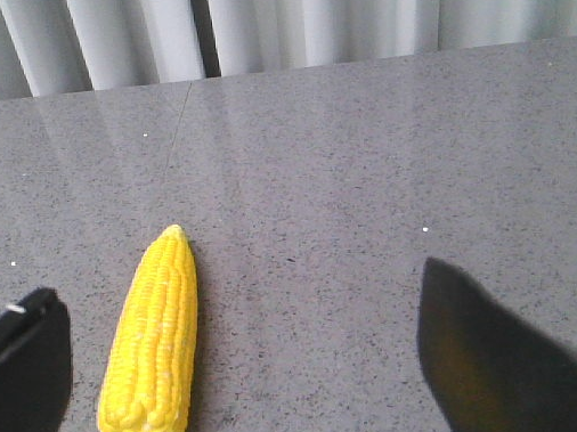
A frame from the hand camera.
1. Tell me the sideways offset of the corn seen at (145, 391) relative to the end effector. [centimeters] Just the number. Positive means left.
+5.1
2. Would the hand remain short of the corn seen at (145, 391) following a 20 centimeters forward move along its axis?
No
3. Wrist camera view: which way, up or down, to aim the gripper at the corn seen at (145, 391)?
down
